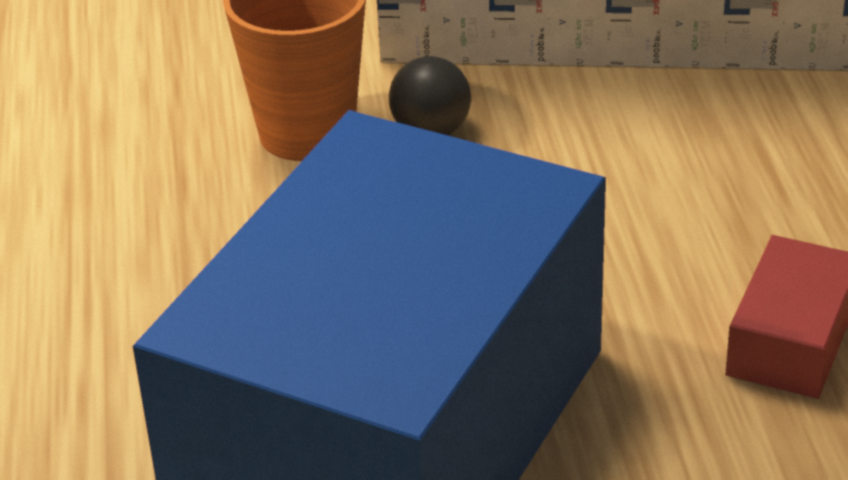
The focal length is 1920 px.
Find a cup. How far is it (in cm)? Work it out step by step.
Location: (298, 67)
Opposite edges: (244, 80), (358, 80)
Size in pixels = 358 - 244 = 114 px
Physical size: about 5.3 cm
Depth = focal length * physical size / size in pixels = 1920 * 5.3 / 114 = 89.3 cm
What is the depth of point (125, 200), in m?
0.897
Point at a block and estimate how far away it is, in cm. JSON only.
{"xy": [791, 317], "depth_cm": 77.2}
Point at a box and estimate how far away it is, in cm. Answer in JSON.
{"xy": [383, 318], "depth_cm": 68.3}
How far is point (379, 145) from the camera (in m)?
0.767
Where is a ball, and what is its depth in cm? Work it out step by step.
Location: (430, 95)
Opposite edges: (391, 83), (470, 103)
Size in pixels = sqrt((470 - 391)^2 + (103 - 83)^2) = 81 px
Physical size: about 3.9 cm
Depth = focal length * physical size / size in pixels = 1920 * 3.9 / 81 = 92.4 cm
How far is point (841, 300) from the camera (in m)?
0.779
